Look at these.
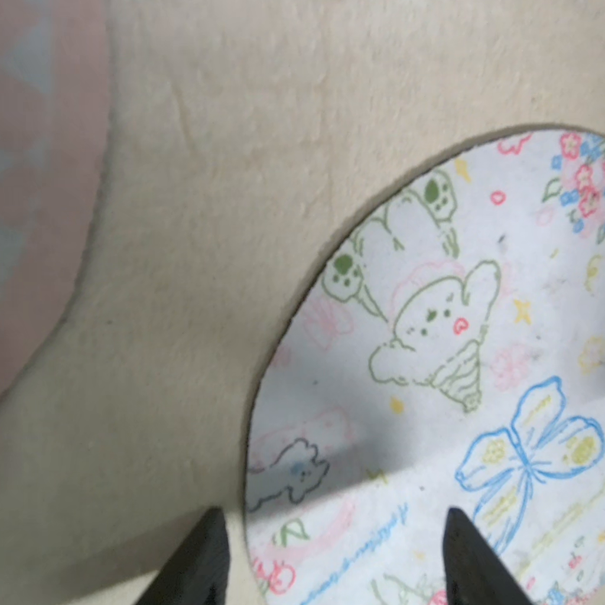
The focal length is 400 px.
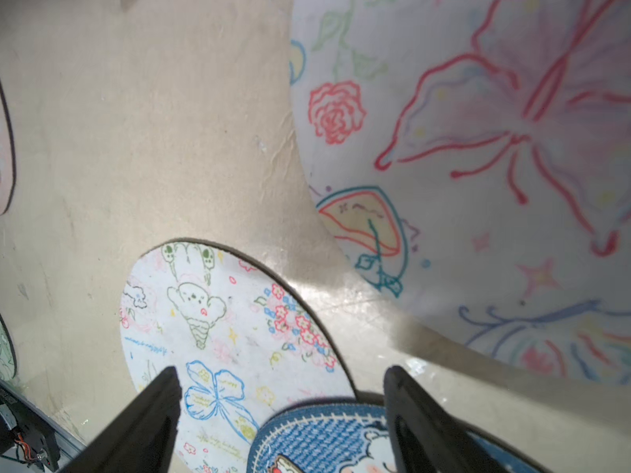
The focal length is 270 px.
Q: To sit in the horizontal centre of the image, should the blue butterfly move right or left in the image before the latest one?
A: Left.
